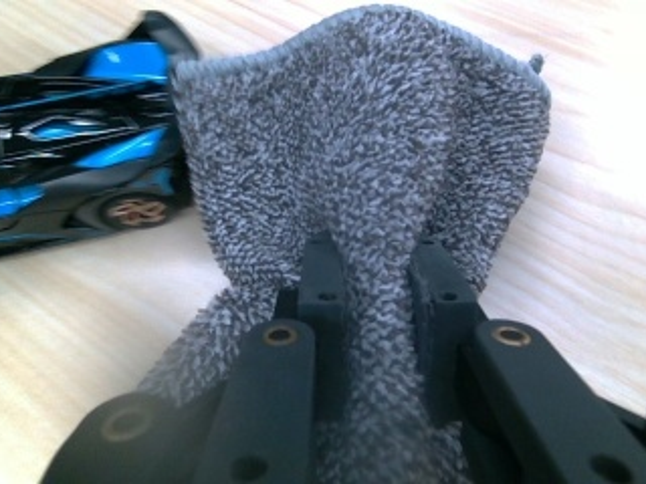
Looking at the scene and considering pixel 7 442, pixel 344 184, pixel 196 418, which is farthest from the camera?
pixel 7 442

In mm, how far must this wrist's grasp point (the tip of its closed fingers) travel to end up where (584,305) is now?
75

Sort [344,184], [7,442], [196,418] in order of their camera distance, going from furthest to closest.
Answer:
[7,442] → [344,184] → [196,418]

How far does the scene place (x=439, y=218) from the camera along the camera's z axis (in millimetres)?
107

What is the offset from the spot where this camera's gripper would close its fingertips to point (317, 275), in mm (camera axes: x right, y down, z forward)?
(-12, 0, -32)

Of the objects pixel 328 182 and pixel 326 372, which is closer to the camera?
pixel 326 372

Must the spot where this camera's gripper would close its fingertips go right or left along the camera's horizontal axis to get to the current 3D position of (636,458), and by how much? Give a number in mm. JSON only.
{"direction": "right", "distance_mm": 22}

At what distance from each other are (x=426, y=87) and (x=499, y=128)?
0.021 meters

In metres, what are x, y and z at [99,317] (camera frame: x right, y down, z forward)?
(-0.073, 0.025, 0.144)

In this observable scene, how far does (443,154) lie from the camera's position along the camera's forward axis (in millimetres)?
92

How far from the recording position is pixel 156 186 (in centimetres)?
14.1

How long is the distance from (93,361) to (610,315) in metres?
0.161

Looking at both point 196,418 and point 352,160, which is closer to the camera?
point 196,418

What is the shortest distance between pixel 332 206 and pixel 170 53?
0.316ft

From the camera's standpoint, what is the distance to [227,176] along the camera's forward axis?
0.331ft

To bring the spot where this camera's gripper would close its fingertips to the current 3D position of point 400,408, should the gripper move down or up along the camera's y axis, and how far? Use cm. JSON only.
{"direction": "down", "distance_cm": 2.2}

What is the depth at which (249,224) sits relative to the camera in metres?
0.100

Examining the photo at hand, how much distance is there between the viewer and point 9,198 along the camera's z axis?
13.5 centimetres

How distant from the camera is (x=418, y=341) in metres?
0.079

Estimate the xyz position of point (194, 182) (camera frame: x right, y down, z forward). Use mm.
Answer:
(-30, -14, 103)

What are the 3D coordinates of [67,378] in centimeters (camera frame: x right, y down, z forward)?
(-7.9, 4.2, 13.7)

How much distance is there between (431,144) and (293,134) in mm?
30

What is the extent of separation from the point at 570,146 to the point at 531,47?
50 mm

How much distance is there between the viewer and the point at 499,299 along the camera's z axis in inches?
5.39

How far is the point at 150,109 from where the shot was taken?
0.145 metres

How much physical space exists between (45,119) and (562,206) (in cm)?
17.2

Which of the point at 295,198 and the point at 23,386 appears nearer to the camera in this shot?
the point at 295,198
